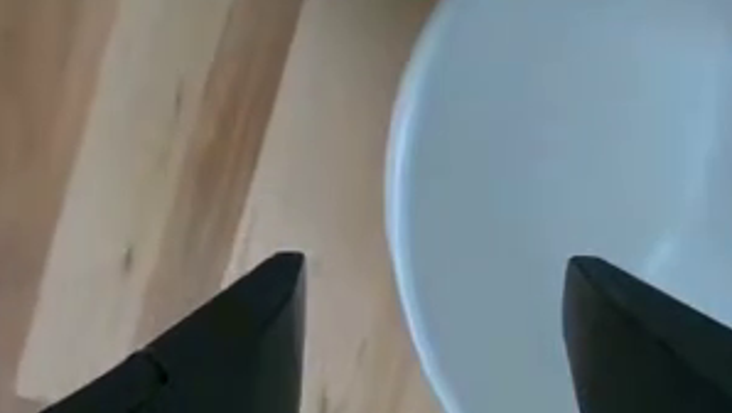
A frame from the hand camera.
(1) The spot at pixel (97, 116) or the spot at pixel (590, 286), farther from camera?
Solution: spot at pixel (97, 116)
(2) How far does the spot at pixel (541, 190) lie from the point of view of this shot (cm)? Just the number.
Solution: 21.7
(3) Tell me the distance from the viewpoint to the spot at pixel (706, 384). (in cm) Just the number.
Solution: 7.2
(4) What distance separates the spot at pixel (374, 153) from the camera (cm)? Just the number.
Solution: 21.7
